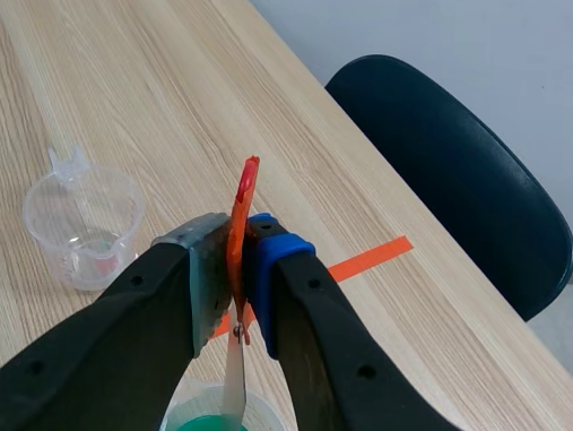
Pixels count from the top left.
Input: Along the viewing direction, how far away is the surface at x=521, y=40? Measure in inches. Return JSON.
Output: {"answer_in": 35.2}
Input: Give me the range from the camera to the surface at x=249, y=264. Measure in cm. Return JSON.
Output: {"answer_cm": 11.8}
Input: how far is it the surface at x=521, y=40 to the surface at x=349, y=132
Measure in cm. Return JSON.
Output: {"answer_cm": 52.2}
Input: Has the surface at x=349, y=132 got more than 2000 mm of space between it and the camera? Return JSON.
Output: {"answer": false}
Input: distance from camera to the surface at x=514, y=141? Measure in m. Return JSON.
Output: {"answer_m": 1.097}
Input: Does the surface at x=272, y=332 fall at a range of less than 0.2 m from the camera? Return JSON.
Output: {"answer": true}
